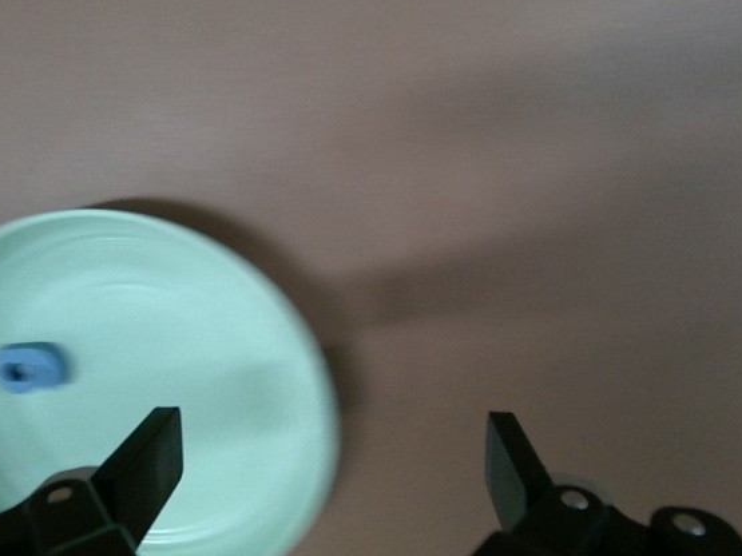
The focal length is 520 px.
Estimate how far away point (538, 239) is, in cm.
24.0
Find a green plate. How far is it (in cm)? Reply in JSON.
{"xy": [203, 354], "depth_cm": 24.9}
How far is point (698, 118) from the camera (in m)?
0.227
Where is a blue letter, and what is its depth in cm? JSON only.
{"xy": [28, 368], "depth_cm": 24.7}
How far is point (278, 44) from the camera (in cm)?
22.5
